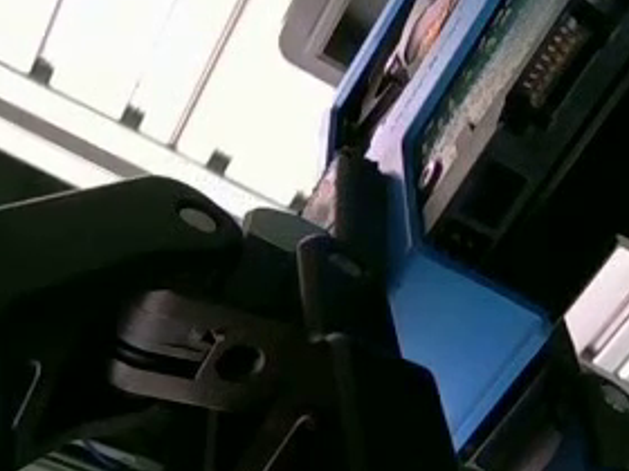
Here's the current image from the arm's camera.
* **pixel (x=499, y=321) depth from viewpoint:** 13.4 centimeters.
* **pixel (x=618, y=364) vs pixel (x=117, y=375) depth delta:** 31.8 centimeters.
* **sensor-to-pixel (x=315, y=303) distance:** 10.5 centimeters.
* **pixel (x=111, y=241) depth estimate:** 10.1 centimeters.
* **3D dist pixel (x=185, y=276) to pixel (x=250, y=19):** 27.1 centimeters.
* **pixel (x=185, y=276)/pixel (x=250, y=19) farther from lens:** Pixel (x=250, y=19).
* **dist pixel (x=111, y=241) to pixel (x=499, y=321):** 6.2 centimeters.
